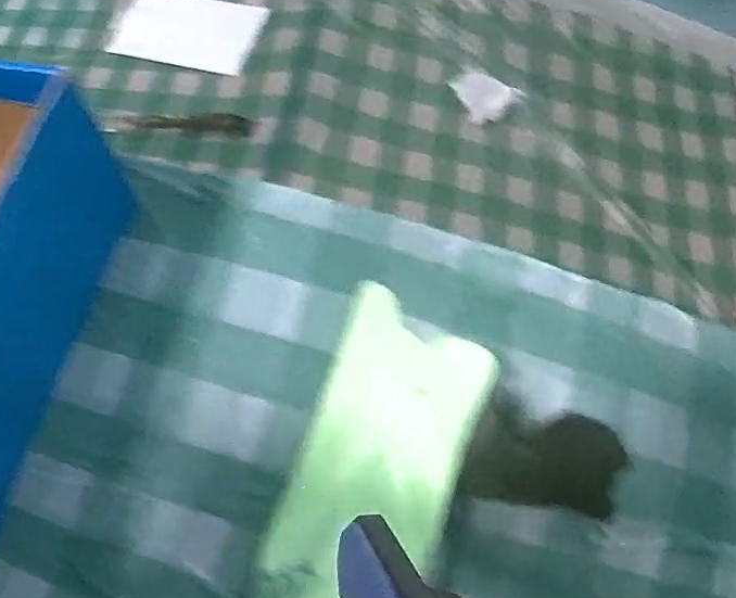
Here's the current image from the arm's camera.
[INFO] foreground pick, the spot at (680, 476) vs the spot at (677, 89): The spot at (680, 476)
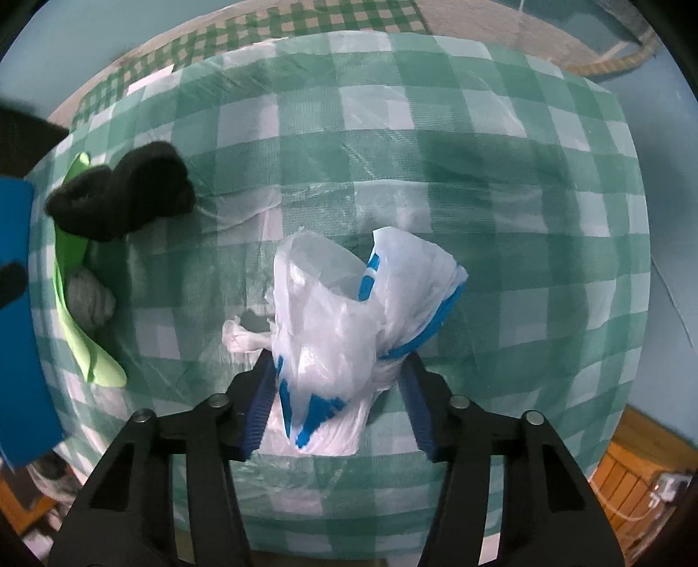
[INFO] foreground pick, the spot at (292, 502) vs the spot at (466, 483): The spot at (466, 483)
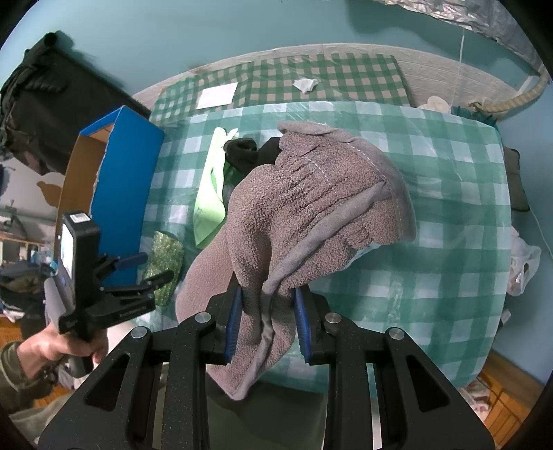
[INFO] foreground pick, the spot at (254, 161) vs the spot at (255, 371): The spot at (255, 371)
